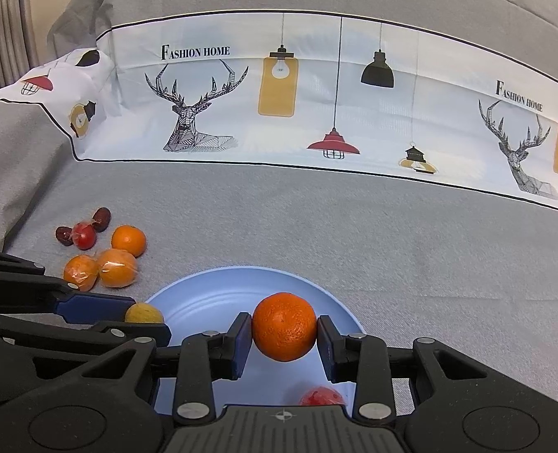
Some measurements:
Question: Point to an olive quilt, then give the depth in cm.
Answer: I can't tell, because I don't see any olive quilt.

Question: Are the camera and the round orange mandarin at pixel [284, 326] less than 20 centimetres apart? (yes/no)
Answer: yes

Question: Are the camera and the point at [516, 92] separated by more than 100 centimetres? (yes/no)
Answer: no

